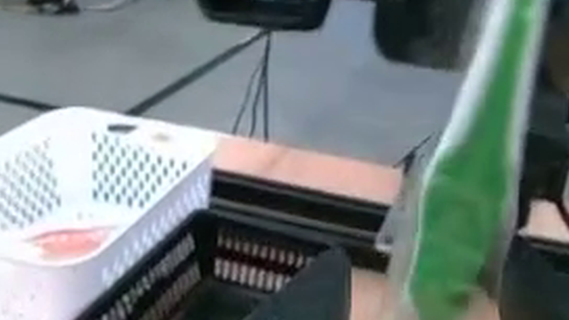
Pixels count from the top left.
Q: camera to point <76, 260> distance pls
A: approx. 38 centimeters
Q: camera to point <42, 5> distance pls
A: approx. 422 centimeters
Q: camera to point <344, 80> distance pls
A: approx. 319 centimeters
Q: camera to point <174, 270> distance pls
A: approx. 47 centimeters
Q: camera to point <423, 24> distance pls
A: approx. 15 centimeters
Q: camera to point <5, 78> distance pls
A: approx. 314 centimeters
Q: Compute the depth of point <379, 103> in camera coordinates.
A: approx. 296 centimeters
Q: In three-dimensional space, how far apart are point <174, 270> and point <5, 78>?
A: approx. 295 centimeters
